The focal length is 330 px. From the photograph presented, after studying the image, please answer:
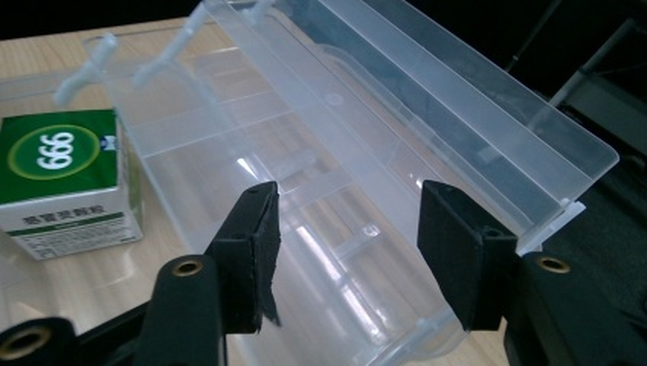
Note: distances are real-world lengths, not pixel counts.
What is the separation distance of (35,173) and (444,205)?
0.271 metres

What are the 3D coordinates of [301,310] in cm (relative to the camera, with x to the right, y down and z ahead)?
(-1.8, 10.8, 27.9)

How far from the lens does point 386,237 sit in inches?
13.25

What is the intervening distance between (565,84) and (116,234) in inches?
69.41

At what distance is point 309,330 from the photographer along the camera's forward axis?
0.888 feet

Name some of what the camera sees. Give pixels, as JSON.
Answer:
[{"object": "lid", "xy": [426, 98]}]

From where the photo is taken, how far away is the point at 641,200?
149.7 centimetres

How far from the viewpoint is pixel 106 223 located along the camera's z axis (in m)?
0.257

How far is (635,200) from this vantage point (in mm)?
1489

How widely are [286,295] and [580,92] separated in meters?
1.725

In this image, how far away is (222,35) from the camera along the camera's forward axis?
0.509m

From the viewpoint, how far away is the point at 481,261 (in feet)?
0.229

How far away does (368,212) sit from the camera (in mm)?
351

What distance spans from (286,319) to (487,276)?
0.231 meters

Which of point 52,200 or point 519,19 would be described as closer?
point 52,200

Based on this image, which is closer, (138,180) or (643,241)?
(138,180)

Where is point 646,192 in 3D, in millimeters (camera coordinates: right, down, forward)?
(1505, 48, 1537)

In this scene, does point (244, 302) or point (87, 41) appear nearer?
point (244, 302)
